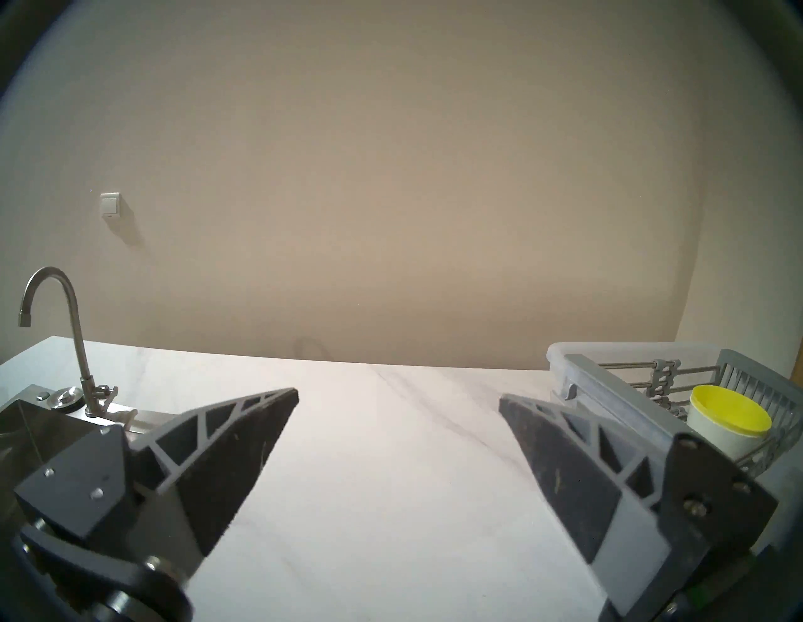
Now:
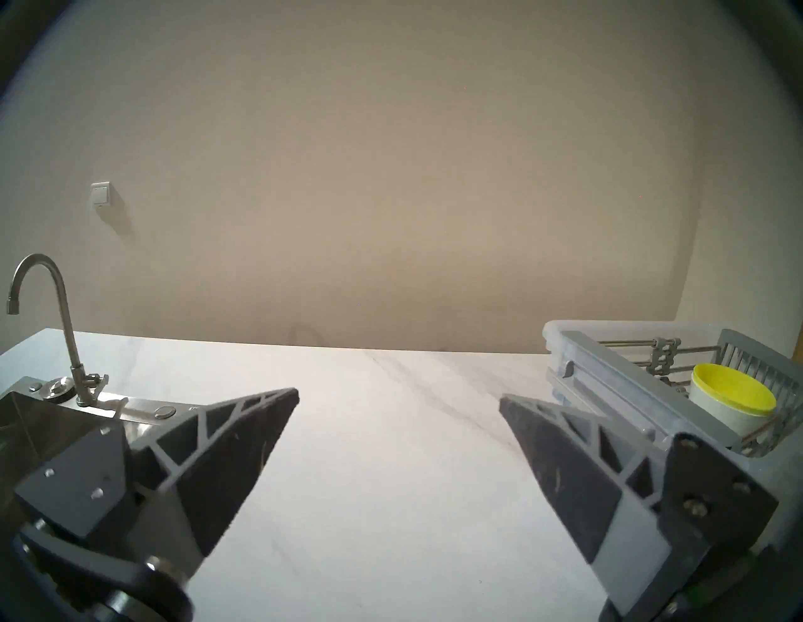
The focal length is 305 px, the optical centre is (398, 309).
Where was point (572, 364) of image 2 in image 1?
[575, 387]
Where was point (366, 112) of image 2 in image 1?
[375, 133]
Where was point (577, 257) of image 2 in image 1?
[580, 275]
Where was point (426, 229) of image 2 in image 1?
[431, 247]
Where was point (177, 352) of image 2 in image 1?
[185, 364]
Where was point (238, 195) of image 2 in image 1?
[248, 211]
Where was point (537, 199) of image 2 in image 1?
[541, 219]
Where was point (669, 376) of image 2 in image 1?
[669, 397]
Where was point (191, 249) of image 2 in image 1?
[200, 263]
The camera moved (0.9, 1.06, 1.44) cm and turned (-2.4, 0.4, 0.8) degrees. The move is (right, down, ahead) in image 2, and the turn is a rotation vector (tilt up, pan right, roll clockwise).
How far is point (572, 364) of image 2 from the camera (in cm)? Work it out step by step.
Same point in image 1: (575, 387)
Lens distortion: small
With the camera's turn undone = (575, 387) rotated by (2.4, -0.4, -0.8) degrees = (571, 371)
Shift in y = 371 - 364 = 7 px, too small to triangulate
Depth ≈ 32.2 cm
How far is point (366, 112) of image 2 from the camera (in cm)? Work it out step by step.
Same point in image 1: (375, 133)
Lens distortion: too large to triangulate
Depth ≈ 83.0 cm
